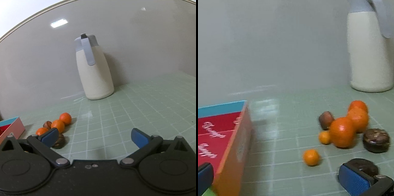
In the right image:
Need the farther of pixel (271, 124) and pixel (272, 162) from the camera. Use a full sentence.
In this photo, of pixel (271, 124) and pixel (272, 162), the more distant one is pixel (271, 124).

Need the farther of the cream thermos jug located at (369, 43) and the brown fruit located at (326, 119) from the camera. Use a full sentence.
In this photo, of the cream thermos jug located at (369, 43) and the brown fruit located at (326, 119), the more distant one is the cream thermos jug.

Need the farther of pixel (265, 68) and pixel (392, 105) from the camera. Use a full sentence.
In this photo, of pixel (265, 68) and pixel (392, 105), the more distant one is pixel (265, 68).

Need the farther of pixel (392, 162) and pixel (356, 175) from the camera. Use a full sentence.
In this photo, of pixel (392, 162) and pixel (356, 175), the more distant one is pixel (392, 162).

How far is it from the brown fruit located at (326, 119) over to pixel (272, 162)? Use a full sentence.
A straight line from the brown fruit located at (326, 119) to pixel (272, 162) would be 0.116 m long.

Guess how far pixel (267, 61) is from the lens. Tell me briefly.
The z-distance from the camera to pixel (267, 61) is 0.579 m.

